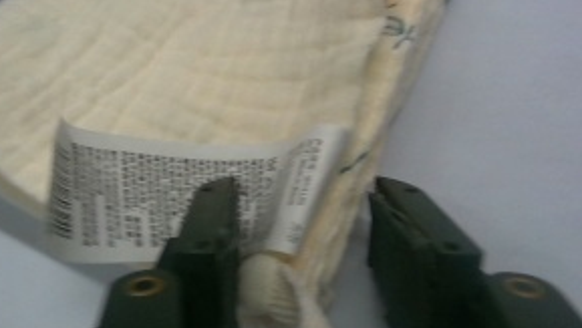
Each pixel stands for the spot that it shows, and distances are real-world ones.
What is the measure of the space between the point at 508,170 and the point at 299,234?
0.226 ft

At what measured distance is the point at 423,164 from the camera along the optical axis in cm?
12.6

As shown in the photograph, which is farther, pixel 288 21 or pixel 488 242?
pixel 288 21

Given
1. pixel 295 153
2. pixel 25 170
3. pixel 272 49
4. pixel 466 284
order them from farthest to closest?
pixel 272 49 → pixel 25 170 → pixel 295 153 → pixel 466 284

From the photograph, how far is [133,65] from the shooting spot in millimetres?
155

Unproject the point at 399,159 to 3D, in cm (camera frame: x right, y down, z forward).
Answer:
(3.1, -0.1, 12.7)

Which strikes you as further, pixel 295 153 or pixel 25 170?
pixel 25 170

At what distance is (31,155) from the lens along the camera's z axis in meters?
0.125

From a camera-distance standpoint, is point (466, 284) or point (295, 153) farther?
point (295, 153)

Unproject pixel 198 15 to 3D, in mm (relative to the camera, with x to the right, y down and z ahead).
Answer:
(-35, -55, 163)

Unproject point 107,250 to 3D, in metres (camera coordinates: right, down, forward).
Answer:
(-0.043, 0.021, 0.100)

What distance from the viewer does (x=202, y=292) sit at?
0.230ft

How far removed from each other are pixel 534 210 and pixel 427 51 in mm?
60

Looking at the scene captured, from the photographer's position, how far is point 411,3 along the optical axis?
0.393ft

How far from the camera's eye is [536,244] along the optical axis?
110mm

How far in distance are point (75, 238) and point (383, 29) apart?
0.095m

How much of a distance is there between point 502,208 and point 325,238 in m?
0.056

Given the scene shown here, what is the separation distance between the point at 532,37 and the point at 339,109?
0.264 ft

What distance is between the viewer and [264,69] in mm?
139

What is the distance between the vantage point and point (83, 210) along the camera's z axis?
0.102m

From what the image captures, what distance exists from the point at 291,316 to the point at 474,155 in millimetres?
74

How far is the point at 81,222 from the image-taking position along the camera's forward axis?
0.102 metres

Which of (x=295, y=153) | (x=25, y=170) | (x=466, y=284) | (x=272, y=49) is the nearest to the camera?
(x=466, y=284)
